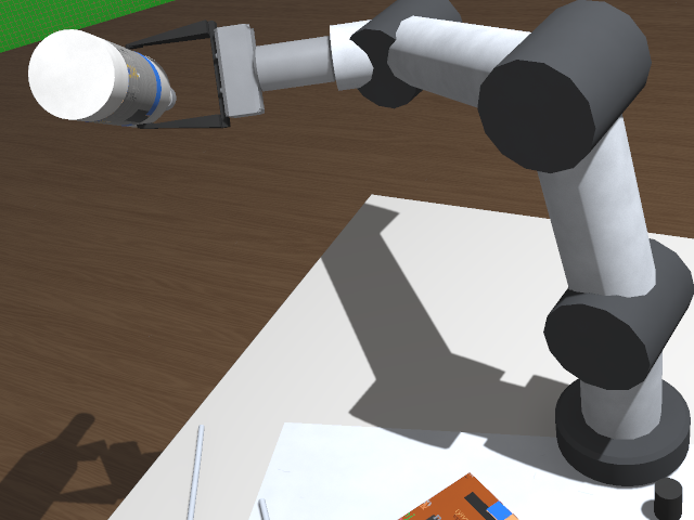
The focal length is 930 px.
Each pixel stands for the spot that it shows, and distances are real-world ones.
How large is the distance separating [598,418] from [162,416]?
4.087 feet

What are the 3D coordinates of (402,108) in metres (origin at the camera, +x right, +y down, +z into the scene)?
(0.160, -0.435, 2.684)

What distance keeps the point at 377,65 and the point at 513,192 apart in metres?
1.412

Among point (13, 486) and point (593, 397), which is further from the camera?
point (13, 486)

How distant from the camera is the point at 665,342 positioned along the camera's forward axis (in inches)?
27.76

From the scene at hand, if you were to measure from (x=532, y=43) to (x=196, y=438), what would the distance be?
515 millimetres

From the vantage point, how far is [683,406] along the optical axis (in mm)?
787

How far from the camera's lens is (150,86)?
2.934 ft

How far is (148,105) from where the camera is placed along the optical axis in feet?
2.974

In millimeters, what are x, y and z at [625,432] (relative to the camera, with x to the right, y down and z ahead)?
(227, 141, 766)

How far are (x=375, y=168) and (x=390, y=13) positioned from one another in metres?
1.568

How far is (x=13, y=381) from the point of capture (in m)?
2.032

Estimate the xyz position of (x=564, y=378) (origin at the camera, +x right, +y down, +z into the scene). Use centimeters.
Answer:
(20.5, 11.2, 88.5)

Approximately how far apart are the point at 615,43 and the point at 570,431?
0.336m

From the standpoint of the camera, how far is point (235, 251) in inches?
89.36

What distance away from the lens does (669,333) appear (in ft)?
2.301

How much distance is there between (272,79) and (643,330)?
1.425 ft

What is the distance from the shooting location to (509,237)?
1073 millimetres

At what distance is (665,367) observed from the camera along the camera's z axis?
87.2 cm
